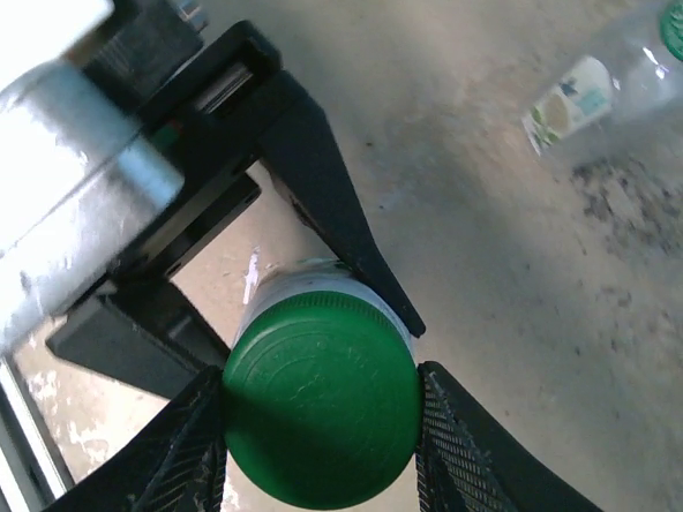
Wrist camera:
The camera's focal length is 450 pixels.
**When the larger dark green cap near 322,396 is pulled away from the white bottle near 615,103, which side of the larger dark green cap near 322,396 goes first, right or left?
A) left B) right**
A

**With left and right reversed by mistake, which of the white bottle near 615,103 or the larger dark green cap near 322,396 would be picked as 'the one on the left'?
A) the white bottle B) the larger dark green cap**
A

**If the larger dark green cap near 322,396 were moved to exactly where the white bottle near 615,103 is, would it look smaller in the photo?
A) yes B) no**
A

